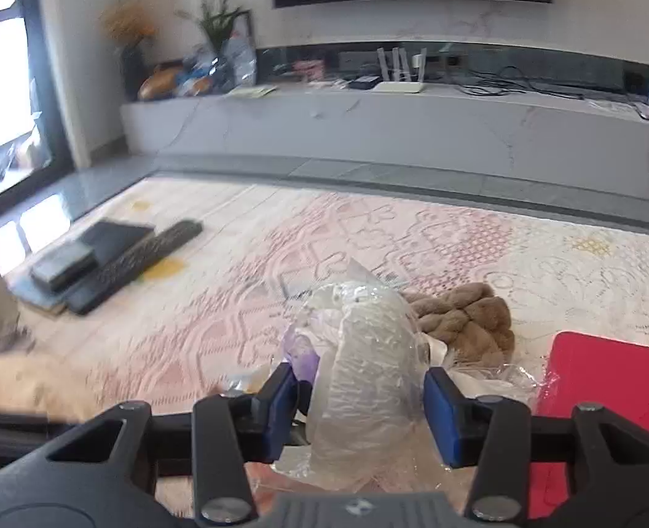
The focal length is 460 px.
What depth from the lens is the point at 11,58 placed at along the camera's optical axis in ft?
8.00

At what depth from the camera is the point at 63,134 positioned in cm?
240.3

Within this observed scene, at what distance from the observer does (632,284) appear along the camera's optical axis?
39.7cm

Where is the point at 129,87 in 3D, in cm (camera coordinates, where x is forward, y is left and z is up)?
(236.7, 114.5, 101.5)

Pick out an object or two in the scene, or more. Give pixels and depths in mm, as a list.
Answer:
- red box (646, 407): 156 mm
- remote control (137, 259): 542 mm

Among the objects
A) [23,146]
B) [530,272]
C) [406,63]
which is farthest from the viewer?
[23,146]

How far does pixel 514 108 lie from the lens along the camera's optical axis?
1.46 metres

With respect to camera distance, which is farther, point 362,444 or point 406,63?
point 406,63

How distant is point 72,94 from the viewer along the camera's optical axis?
2272 mm

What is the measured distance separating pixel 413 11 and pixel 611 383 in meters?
1.85

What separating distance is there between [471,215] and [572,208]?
1055 mm

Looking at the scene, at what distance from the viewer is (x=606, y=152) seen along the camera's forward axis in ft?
4.48

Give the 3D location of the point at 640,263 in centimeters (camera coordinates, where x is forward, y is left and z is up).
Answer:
(42.4, -34.9, 0.2)

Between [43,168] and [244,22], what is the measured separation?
4.820 feet

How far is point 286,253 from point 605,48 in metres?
1.61

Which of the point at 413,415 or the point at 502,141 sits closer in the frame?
the point at 413,415

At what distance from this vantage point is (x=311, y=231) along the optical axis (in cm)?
56.2

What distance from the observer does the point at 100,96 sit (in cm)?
240.7
